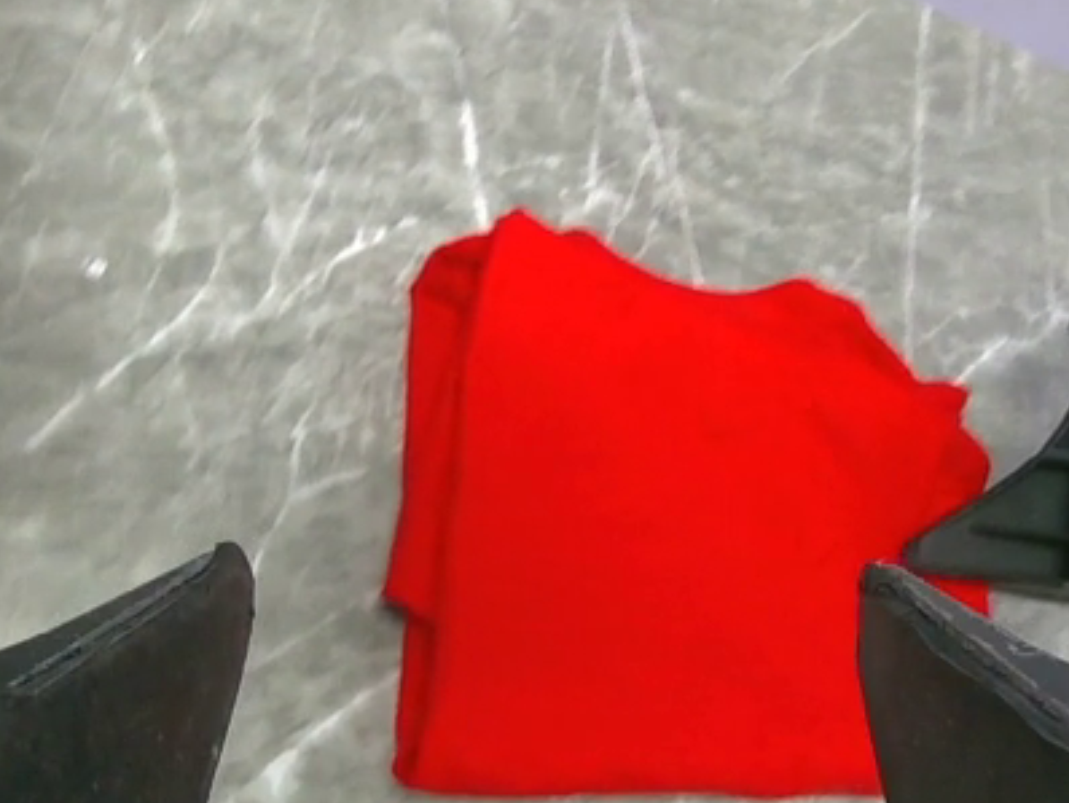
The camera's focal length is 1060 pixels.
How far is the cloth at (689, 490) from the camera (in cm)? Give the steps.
Physical span ~ 22.0 cm
Opposite edges: (662, 791), (707, 291)
Span in the image = sqrt((707 - 662)**2 + (791 - 291)**2) = 502 px
Depth = focal length * physical span / span in the image = 1060 * 22.0 / 502 = 46.5 cm
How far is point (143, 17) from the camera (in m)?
0.384
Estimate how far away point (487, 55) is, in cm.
46.2
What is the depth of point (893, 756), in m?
0.132
